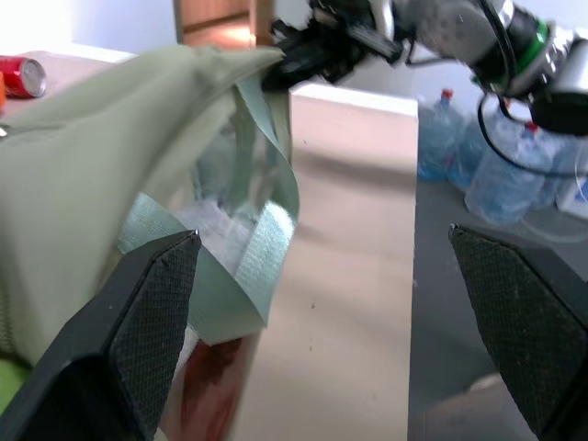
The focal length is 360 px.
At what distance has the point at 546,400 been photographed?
6.5 cm

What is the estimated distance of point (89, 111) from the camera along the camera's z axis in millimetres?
145

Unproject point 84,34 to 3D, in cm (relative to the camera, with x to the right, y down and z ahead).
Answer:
(-49.7, -44.0, 85.3)

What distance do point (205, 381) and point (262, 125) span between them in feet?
0.51

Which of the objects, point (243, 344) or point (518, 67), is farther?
point (518, 67)

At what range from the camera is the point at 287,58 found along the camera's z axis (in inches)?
9.79

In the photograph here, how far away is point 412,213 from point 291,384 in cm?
22.1

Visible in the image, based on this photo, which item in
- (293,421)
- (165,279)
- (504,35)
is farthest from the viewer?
(504,35)

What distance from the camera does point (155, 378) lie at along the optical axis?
2.75 inches

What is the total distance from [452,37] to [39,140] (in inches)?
12.48

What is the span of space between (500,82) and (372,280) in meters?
0.22

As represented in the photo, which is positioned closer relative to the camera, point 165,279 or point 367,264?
point 165,279

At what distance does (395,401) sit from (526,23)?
1.043 feet

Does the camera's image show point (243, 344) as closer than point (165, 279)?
No

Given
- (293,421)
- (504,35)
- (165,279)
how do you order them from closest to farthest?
(165,279), (293,421), (504,35)

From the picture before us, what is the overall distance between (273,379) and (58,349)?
17.2 centimetres

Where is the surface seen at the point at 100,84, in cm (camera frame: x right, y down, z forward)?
(-8.2, -5.7, 15.2)

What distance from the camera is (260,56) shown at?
0.21m

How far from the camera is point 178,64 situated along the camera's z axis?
0.549 ft

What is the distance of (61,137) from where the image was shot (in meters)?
0.13

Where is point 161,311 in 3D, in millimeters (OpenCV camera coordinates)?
(-27, 19, 75)

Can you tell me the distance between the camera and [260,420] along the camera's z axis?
0.19 metres

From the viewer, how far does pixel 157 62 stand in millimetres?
165
